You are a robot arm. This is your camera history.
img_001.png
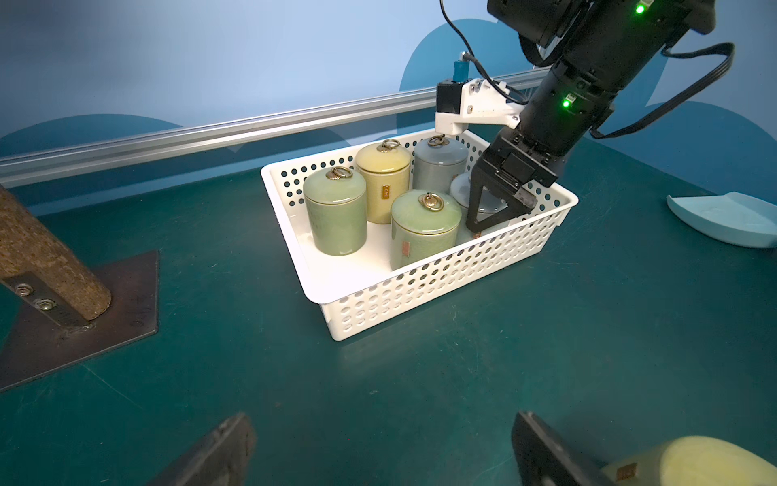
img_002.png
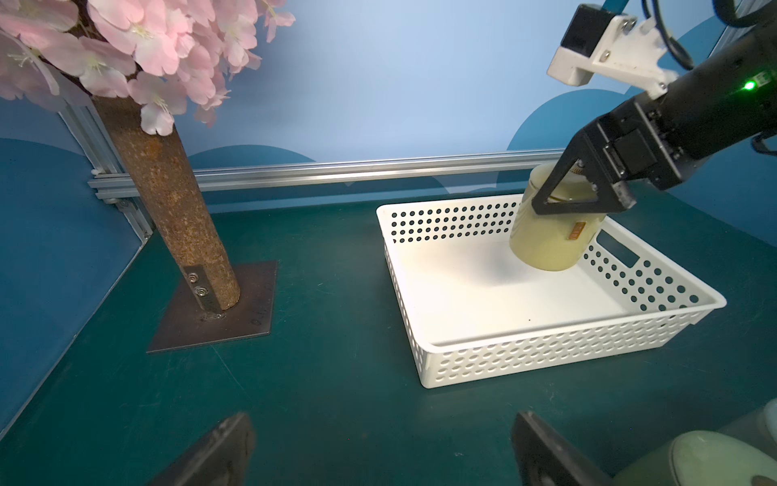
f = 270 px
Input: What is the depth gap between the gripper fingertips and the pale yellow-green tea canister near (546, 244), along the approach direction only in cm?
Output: 19.7 centimeters ahead.
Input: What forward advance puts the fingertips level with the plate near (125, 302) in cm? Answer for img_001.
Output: Something like 20.1 centimeters.
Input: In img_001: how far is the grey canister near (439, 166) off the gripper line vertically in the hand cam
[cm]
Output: It's 3.0 centimeters up.
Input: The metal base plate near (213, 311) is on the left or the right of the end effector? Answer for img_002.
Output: Pretty sure it's left.
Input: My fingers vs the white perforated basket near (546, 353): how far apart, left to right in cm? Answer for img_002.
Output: Approximately 16.9 centimeters to the right.
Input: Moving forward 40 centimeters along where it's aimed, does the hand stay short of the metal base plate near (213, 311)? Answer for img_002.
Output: no
